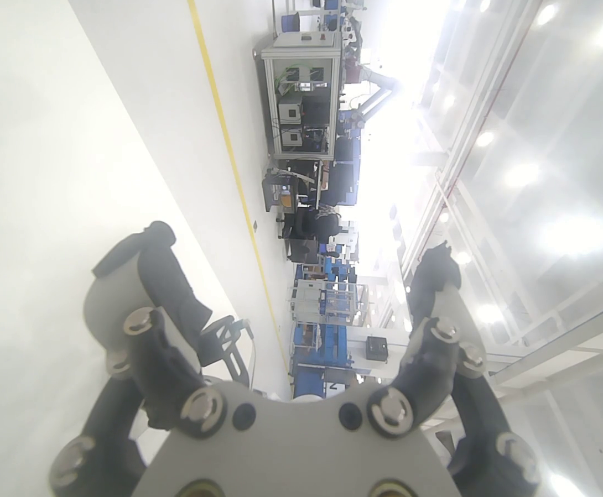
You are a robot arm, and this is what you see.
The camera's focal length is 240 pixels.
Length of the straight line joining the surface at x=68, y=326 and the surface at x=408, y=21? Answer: 798.8 centimeters
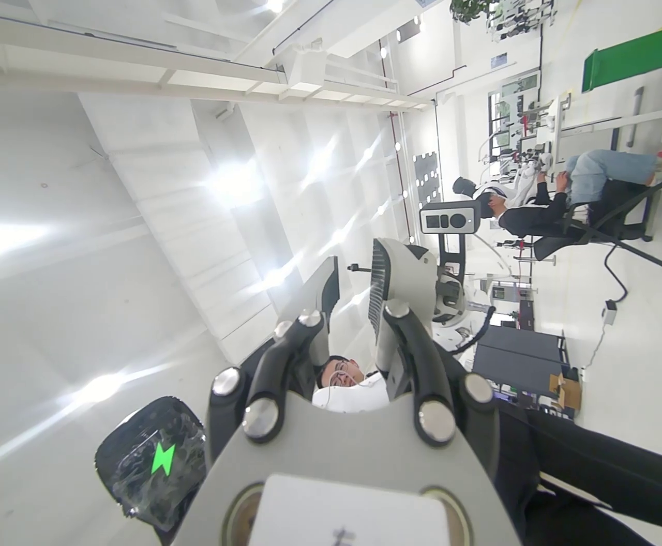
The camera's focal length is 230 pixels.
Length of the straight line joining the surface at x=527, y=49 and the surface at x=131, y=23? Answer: 732.1 centimeters
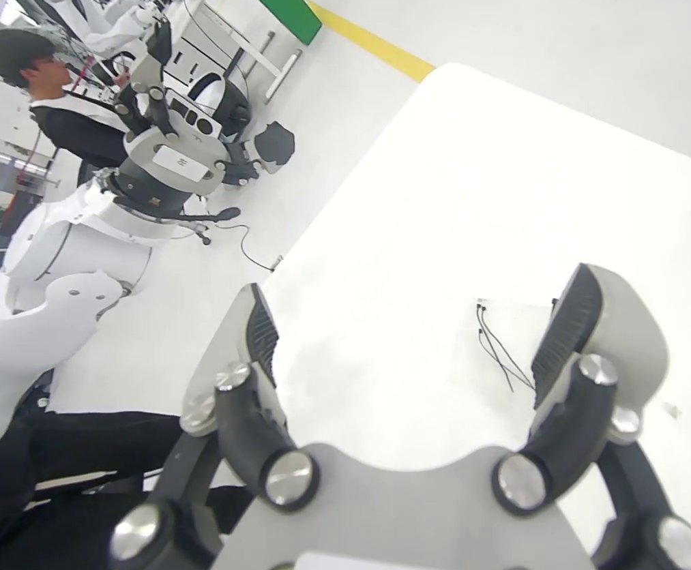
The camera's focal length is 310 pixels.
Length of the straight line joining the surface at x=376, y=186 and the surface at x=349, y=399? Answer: 32.3 centimeters
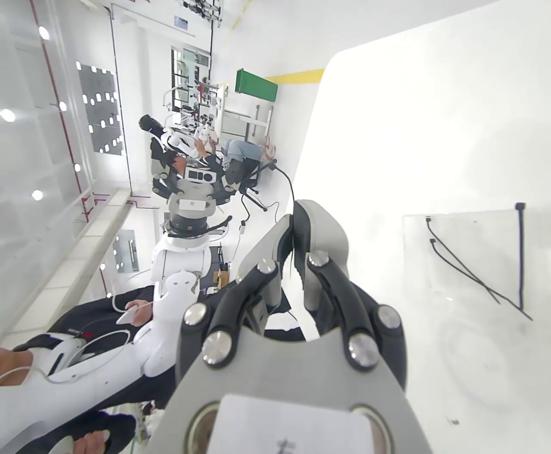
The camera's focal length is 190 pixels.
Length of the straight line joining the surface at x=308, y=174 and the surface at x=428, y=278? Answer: 32.0 centimeters
